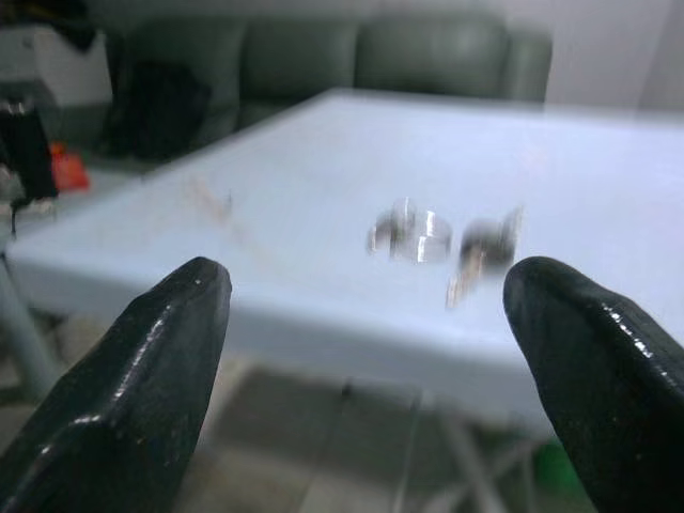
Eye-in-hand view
> How far is the spot at pixel (654,367) from me, looking through this camera, in cm? Just the number.
6.1
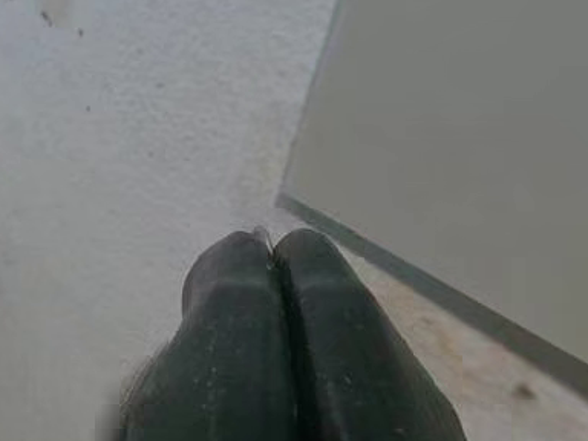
> How far is the spot at pixel (39,222) from me, looking through this camera, in cm? Just the number.
31.7
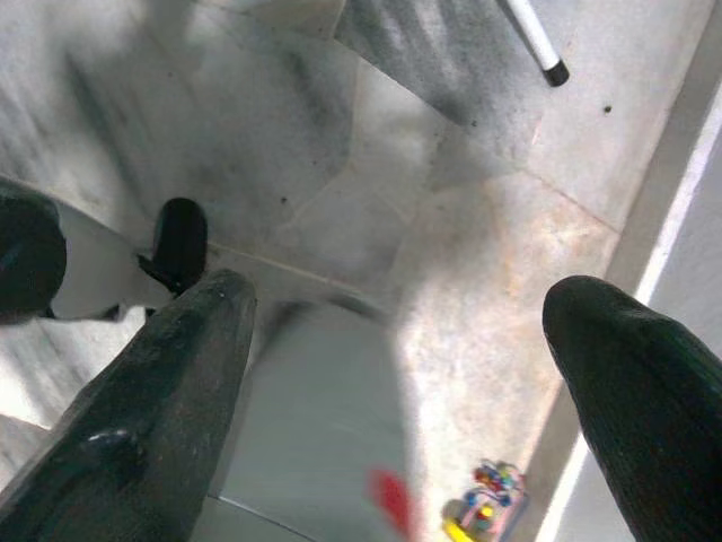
> How far is the spot at pixel (564,235) from me, looking through this camera, in cm? Just the number.
64.8
